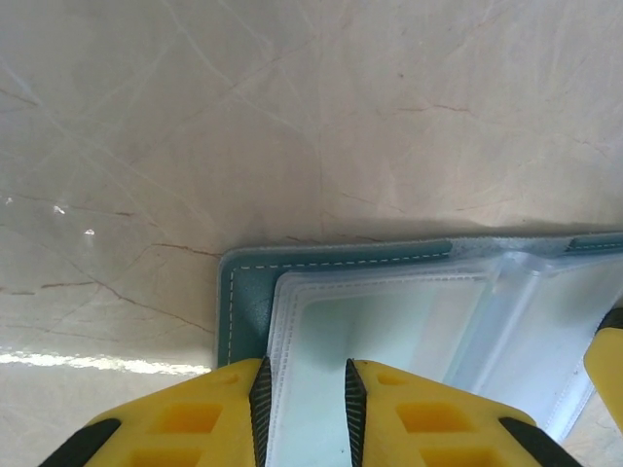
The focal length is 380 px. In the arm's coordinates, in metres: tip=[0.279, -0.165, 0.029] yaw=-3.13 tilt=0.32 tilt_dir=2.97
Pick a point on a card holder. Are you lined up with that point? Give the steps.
Card holder: pixel (238, 293)
Where the gripper would land: (302, 363)
Offset right in the image ~ -0.014 m
Offset up in the image ~ 0.021 m
Image right, in the arm's axes = (cos(yaw), sin(yaw)) = (cos(-3.13), sin(-3.13)) = (-1.000, -0.012)
Image up, in the arm's axes = (-sin(yaw), cos(yaw)) = (0.012, -1.000)
Move = offset right * image right + offset up * image up = -0.014 * (-1.000, -0.012) + 0.021 * (0.012, -1.000) = (0.014, -0.021) m
New position = tip + move = (0.279, -0.165) + (0.014, -0.021) = (0.293, -0.186) m
Distance to move = sqrt(0.014**2 + (-0.021)**2) = 0.025 m
Lined up (within 0.02 m)? 0.025 >= 0.02, so no
